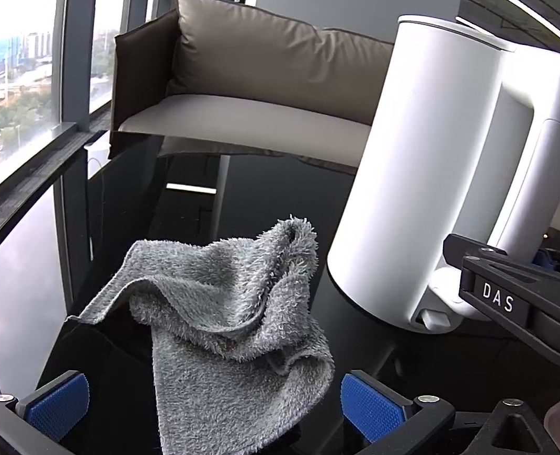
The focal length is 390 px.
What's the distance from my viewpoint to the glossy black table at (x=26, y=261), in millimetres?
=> 282 mm
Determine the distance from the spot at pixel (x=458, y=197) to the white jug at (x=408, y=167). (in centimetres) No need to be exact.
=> 4 cm
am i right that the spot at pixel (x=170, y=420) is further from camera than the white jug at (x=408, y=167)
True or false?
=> false
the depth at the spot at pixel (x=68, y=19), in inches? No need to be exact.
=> 69 in
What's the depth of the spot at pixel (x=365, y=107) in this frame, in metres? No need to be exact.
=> 1.41 m
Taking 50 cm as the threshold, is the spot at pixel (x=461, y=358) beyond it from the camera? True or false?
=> false
